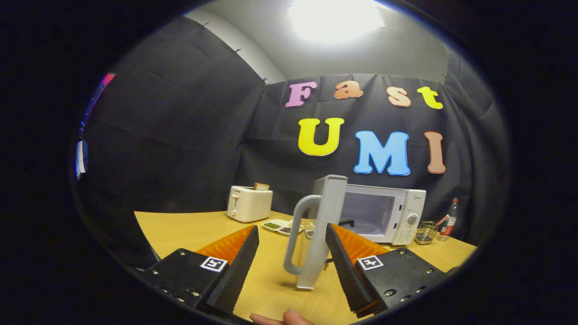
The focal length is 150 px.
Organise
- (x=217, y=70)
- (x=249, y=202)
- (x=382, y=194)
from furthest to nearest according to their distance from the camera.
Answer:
(x=217, y=70)
(x=249, y=202)
(x=382, y=194)

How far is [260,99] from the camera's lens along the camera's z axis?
47.80 inches

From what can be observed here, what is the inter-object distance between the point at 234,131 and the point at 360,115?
35.56 inches

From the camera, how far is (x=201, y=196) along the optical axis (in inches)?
31.58

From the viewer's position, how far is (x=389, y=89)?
2.612 ft

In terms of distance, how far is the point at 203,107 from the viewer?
74.5 centimetres

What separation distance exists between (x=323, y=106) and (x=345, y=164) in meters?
0.523

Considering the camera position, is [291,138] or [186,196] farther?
[291,138]

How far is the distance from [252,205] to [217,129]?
66.5 centimetres

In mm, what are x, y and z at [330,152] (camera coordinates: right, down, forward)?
(229, -109, 871)

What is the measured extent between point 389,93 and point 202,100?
1311 millimetres

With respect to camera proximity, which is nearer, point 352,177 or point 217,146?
point 352,177

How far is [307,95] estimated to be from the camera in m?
1.065

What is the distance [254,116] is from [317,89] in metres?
0.598

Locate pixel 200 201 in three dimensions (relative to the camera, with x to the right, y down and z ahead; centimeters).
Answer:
(-59.1, 25.0, 79.4)

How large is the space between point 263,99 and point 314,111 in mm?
546

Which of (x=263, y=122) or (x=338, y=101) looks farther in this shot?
(x=263, y=122)

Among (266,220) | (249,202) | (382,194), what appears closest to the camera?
(382,194)

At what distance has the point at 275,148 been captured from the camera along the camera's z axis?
1.021 m

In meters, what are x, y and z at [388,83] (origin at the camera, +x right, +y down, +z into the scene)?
(0.770, -0.783, 0.809)

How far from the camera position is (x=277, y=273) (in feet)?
0.783

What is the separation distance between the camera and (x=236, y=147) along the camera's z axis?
1.044 metres

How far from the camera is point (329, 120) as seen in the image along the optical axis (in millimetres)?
927
